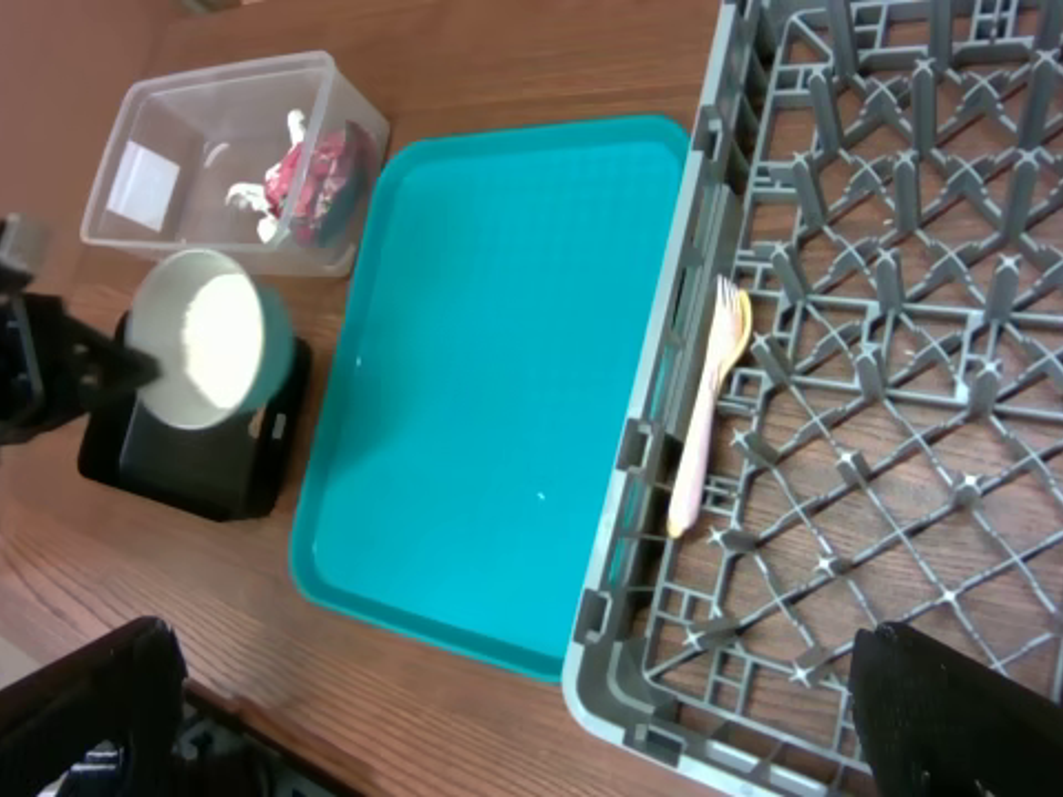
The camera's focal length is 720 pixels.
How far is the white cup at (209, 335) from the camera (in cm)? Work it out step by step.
True size ≈ 12.2 cm
Endpoints: (189, 251), (229, 417)
Size in the image = √((229 - 189)² + (417 - 251)²) = 171 px
Depth = focal length × true size / size in the image = 720 × 12.2 / 171 = 51.4 cm
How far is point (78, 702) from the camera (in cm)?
7.4
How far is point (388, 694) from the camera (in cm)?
54.7
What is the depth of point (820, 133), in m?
0.453
